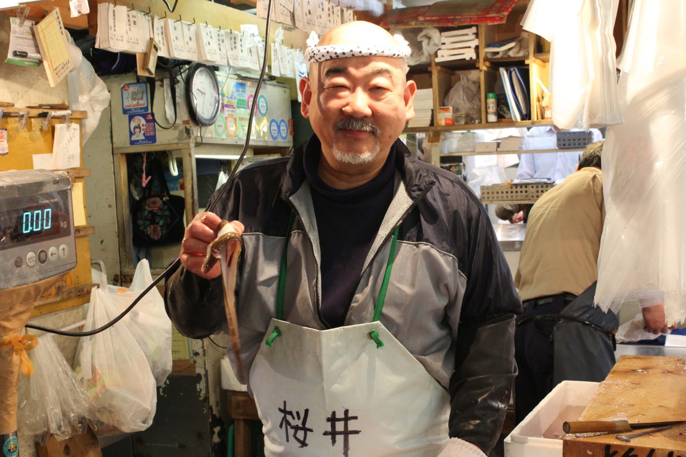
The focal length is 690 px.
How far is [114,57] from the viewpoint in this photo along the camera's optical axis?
3924mm

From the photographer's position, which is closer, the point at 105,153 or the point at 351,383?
the point at 351,383

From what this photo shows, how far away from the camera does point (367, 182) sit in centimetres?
174

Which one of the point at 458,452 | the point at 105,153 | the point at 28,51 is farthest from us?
the point at 105,153

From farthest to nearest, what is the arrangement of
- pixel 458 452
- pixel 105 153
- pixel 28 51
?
pixel 105 153 → pixel 28 51 → pixel 458 452

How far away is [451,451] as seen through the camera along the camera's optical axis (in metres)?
1.59

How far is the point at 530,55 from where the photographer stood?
4512mm

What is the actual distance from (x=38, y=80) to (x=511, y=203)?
3.16m

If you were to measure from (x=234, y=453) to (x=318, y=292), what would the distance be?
8.99 ft

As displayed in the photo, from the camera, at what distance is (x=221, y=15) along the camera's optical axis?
4.14 meters

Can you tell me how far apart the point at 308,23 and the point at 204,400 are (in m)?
2.18

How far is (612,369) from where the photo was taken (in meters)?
1.83

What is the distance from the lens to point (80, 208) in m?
3.05

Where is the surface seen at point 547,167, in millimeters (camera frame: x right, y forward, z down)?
(1664, 5629, -498)

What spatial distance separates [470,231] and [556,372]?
1601 mm

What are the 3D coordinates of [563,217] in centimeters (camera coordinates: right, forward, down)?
(101, 318, -5)

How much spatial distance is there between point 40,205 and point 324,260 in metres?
0.72

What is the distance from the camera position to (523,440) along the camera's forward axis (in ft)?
5.30

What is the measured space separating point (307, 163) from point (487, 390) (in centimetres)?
72

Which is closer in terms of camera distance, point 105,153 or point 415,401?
point 415,401

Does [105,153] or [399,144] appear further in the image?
[105,153]

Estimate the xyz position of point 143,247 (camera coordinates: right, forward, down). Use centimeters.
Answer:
(-121, 418, 11)

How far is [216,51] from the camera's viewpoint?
372 centimetres
